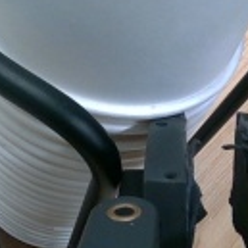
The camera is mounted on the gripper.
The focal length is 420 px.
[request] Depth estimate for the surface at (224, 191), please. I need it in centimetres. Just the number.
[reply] 22.9
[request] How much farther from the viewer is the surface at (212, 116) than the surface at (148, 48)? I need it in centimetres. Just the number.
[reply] 6.9
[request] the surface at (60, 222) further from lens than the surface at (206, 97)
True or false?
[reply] True
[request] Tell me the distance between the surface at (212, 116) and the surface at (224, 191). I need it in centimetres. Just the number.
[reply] 8.6
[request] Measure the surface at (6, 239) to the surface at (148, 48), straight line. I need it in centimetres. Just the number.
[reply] 12.0
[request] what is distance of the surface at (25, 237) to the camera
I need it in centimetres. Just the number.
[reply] 17.0
